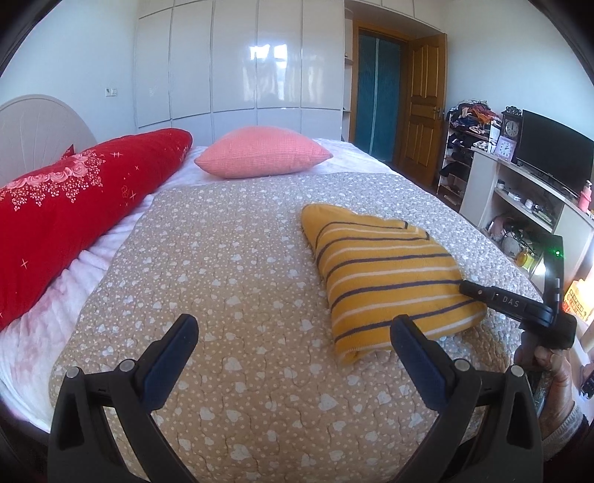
- What's farther from the viewpoint: the point at (187, 278) or the point at (408, 253)?
- The point at (187, 278) lies farther out.
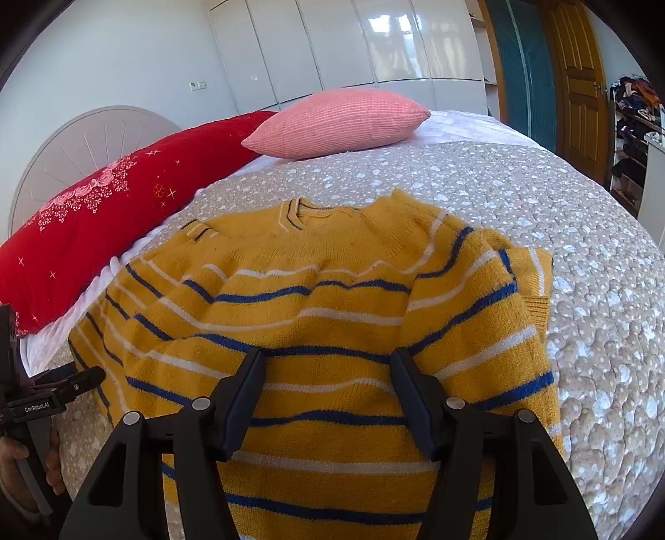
- What's farther from the viewpoint: the point at (222, 191) or the point at (412, 464)?
- The point at (222, 191) lies farther out.
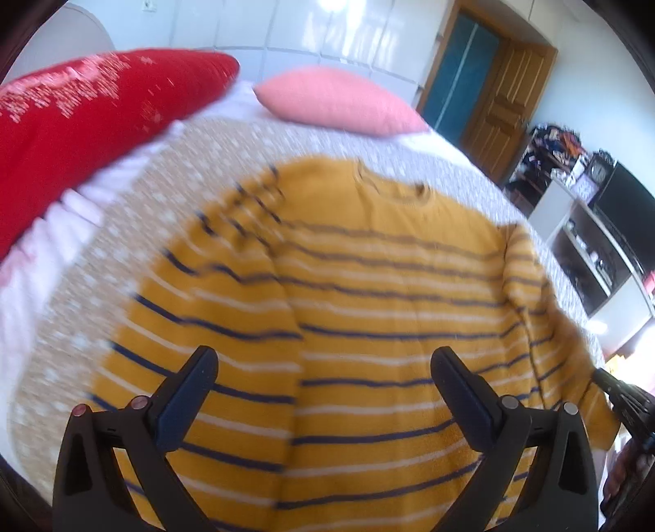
- What's farther from the viewpoint: the point at (389, 183) or the point at (406, 146)?
- The point at (406, 146) lies farther out.
